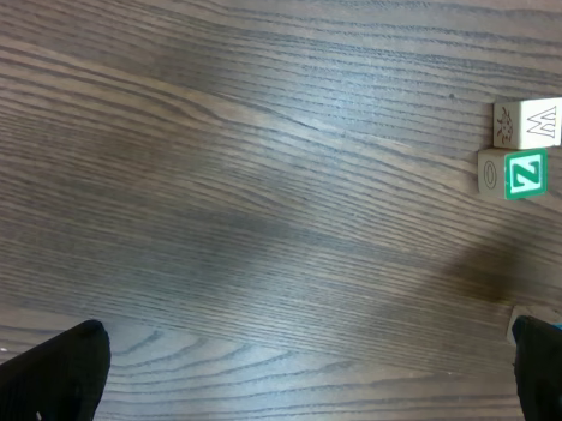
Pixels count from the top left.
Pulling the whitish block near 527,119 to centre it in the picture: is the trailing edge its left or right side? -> right
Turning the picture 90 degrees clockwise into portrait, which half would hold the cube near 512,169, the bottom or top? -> bottom
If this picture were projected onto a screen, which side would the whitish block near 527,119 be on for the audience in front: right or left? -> right
